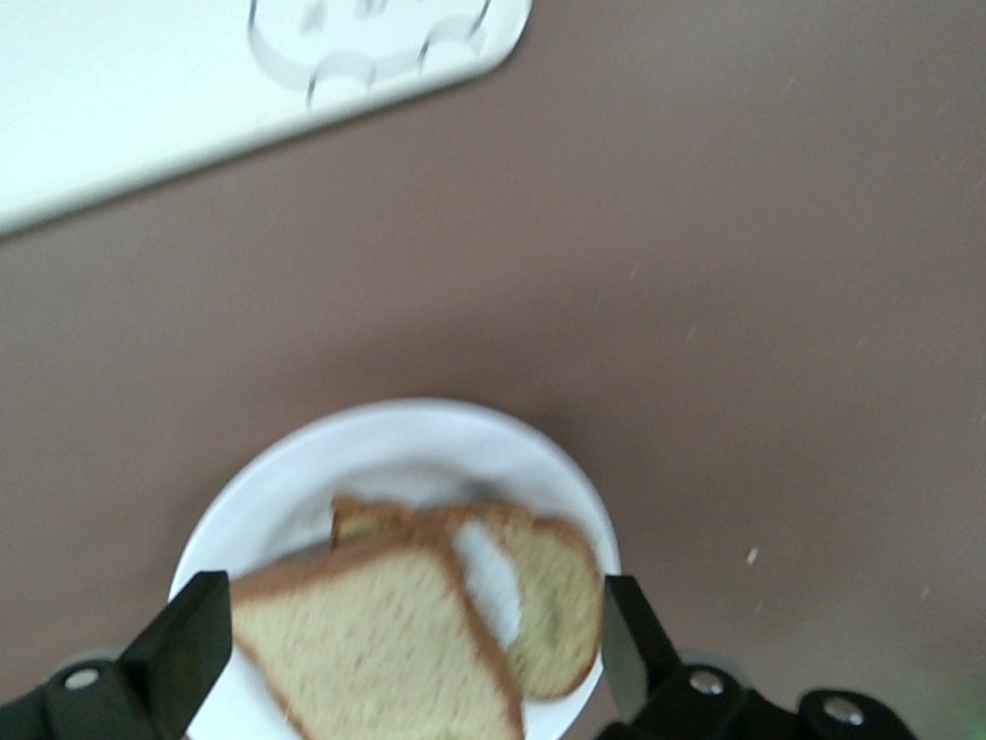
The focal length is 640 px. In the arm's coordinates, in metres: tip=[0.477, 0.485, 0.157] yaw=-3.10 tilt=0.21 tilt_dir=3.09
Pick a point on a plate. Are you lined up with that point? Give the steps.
Plate: at (411, 431)
Spot straight below the gripper: (376, 445)
Offset right in the image ≈ 0.017 m
Offset up in the image ≈ 0.006 m
Image right, in the arm's axes = (cos(yaw), sin(yaw)) = (cos(-3.10), sin(-3.10)) = (-0.999, -0.042)
Image up, in the arm's axes = (-sin(yaw), cos(yaw)) = (0.042, -0.999)
Move = offset right × image right + offset up × image up = 0.017 × (-0.999, -0.042) + 0.006 × (0.042, -0.999) = (-0.017, -0.007) m
Goal = tip + move = (0.477, 0.485) + (-0.017, -0.007) = (0.460, 0.478) m
Length of the move = √((-0.017)² + (-0.007)²) = 0.018 m
Lined up (within 0.02 m)? 0.018 < 0.02, so yes
